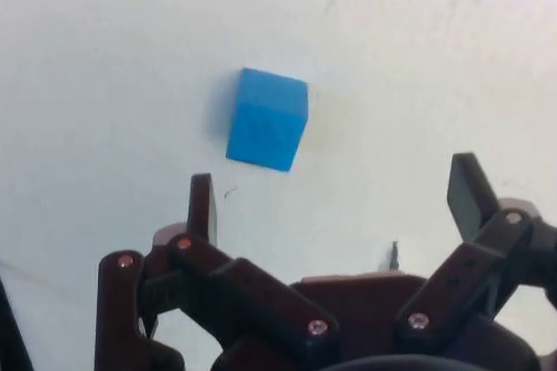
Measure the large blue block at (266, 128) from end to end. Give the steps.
Real size ≈ 6.5 cm
Endpoints: (258, 165), (278, 74)
Size in pixels = √((278 - 258)² + (165 - 74)²) = 93 px
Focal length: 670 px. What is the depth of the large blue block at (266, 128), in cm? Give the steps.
Distance from the camera = focal length × real size / size in pixels = 670 × 6.5 / 93 = 46.8 cm
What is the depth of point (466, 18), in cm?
44.8
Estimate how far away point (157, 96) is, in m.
0.50
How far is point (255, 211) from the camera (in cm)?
57.0
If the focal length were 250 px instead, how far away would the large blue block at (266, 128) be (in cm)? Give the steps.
Distance from the camera = focal length × real size / size in pixels = 250 × 6.5 / 93 = 17.5 cm
